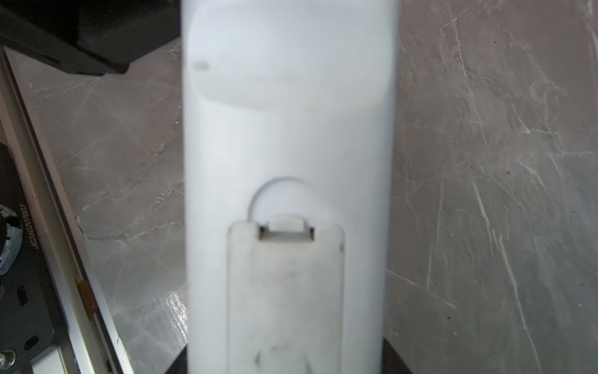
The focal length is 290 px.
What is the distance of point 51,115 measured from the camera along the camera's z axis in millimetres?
284

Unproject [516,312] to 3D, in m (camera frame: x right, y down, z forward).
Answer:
(0.145, 0.079, 0.196)

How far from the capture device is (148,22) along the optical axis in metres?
0.076

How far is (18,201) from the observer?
0.813 feet

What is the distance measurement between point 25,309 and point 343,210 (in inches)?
10.74

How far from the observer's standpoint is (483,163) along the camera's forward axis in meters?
0.234

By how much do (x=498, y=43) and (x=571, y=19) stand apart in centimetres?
7.5

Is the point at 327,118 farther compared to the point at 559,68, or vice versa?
the point at 559,68

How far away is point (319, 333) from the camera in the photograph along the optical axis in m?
0.062

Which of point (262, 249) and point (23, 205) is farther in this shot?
point (23, 205)

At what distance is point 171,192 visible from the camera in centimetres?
24.5

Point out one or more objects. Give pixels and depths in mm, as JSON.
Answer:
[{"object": "battery cover", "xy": [287, 317], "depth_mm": 62}]

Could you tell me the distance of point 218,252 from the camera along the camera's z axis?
0.203ft

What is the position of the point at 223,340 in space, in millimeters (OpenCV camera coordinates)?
(-17, 31, 63)

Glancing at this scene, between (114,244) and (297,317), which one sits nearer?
(297,317)

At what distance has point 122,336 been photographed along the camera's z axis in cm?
20.7
